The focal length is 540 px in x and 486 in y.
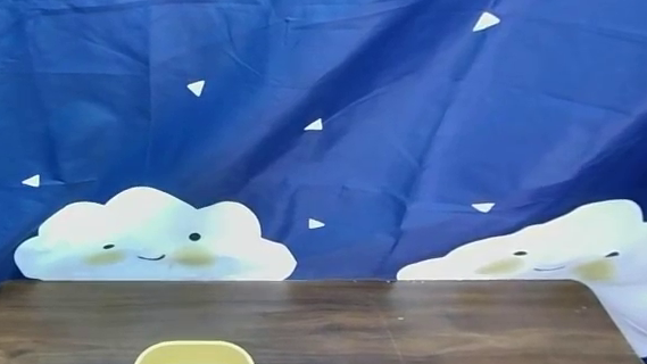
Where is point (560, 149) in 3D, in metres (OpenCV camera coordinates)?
(0.269, -0.041, 0.717)

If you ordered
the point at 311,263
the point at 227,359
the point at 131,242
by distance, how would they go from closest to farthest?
the point at 227,359 → the point at 131,242 → the point at 311,263

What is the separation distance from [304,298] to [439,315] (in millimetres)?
216

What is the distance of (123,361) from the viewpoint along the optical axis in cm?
78.4

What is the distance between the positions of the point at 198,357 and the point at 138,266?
9.28 inches

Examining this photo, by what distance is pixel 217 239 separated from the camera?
0.85 meters

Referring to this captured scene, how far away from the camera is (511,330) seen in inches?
36.34

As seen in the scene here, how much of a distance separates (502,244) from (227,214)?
43.0 centimetres

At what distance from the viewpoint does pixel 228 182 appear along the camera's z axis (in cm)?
76.4

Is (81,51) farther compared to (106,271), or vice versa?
(106,271)

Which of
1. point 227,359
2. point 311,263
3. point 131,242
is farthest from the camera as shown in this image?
point 311,263

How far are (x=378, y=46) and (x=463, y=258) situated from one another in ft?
1.48

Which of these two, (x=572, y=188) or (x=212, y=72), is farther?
(x=572, y=188)

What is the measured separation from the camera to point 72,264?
0.84 metres

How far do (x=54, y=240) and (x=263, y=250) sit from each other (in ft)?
1.11

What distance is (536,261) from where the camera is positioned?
37.53 inches

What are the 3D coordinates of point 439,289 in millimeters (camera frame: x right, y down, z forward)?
(195, 208, 999)

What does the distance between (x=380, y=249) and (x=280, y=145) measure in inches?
10.34

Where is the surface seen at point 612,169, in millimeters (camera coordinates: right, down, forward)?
(340, -15, 756)

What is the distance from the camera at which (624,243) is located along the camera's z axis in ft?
3.05

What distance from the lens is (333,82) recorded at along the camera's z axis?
2.144 feet

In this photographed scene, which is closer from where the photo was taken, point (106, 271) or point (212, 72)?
point (212, 72)

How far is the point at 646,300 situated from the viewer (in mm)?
906
